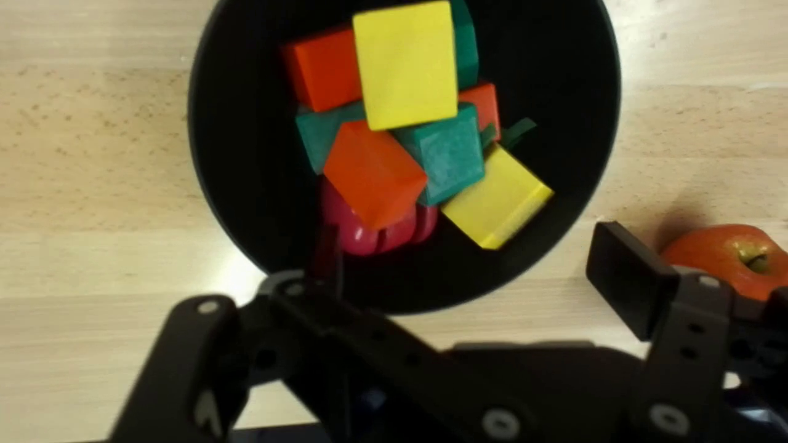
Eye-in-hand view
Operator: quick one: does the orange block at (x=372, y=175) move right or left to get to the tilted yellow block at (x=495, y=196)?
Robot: right
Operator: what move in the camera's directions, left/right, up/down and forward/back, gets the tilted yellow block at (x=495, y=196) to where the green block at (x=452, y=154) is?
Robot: left by 0.9in; up by 0.6in; back by 1.0in
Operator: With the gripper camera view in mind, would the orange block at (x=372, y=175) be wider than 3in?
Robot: no
